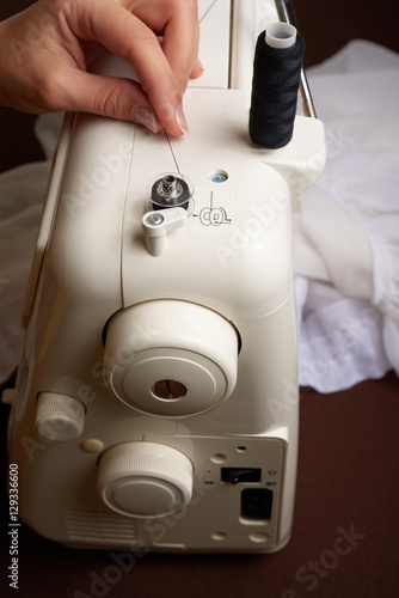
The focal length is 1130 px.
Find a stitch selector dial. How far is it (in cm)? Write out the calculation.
Position in the image: (145, 478)
Edges: (98, 475), (191, 483)
Span in pixels = √((191 - 98)² + (483 - 475)²) = 93 px
True span ≈ 4.7 cm
Distance from the camera = focal length × true span / span in pixels = 1130 × 4.7 / 93 = 57.1 cm
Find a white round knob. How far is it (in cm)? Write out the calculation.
Position in the image: (171, 358)
Edges: (105, 351), (235, 364)
Span in pixels = √((235 - 105)² + (364 - 351)²) = 131 px
True span ≈ 5.6 cm
Distance from the camera = focal length × true span / span in pixels = 1130 × 5.6 / 131 = 48.3 cm
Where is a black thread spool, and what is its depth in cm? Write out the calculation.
Position in the image: (275, 85)
Edges: (268, 148), (282, 23)
Span in pixels = √((282 - 268)² + (148 - 23)²) = 126 px
True span ≈ 5.4 cm
Distance from the camera = focal length × true span / span in pixels = 1130 × 5.4 / 126 = 48.4 cm
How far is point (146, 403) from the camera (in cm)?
50.4
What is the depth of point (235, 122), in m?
0.53
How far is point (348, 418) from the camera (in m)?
0.74
